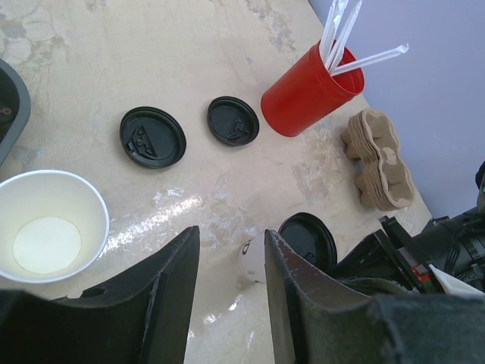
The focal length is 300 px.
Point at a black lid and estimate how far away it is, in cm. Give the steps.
Location: (152, 136)
Edge pixels: (120, 137), (185, 137)
Apparent size = 185 − 120 = 65 px
Physical size ≈ 8.8 cm
Distance from the camera = focal length × physical size / apparent size = 300 × 8.8 / 65 = 40.6 cm
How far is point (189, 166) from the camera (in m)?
0.44
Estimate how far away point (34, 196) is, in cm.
26.6
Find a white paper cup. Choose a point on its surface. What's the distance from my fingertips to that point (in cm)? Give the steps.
Where the fingertips would meet: pixel (230, 233), depth ≈ 14.8 cm
White paper cup: pixel (251, 253), depth ≈ 40.5 cm
Forward = object depth − fingertip depth = 40.5 − 14.8 = 25.7 cm
Right of the fingertips ≈ 1.4 cm
Down from the fingertips ≈ 7.0 cm
Total distance = √(forward² + right² + down²) = √(25.7² + 1.4² + 7.0²) = 26.7 cm
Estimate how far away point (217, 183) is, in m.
0.45
